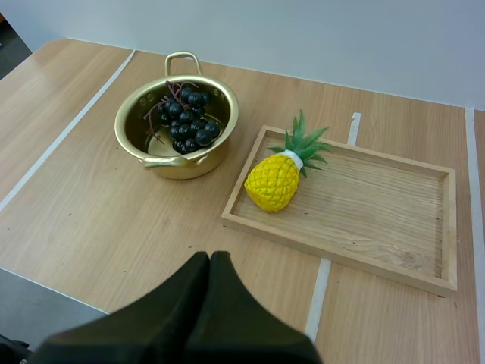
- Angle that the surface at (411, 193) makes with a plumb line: 89 deg
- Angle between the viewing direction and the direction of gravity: 33 deg
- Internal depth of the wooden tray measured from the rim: 1.6 centimeters
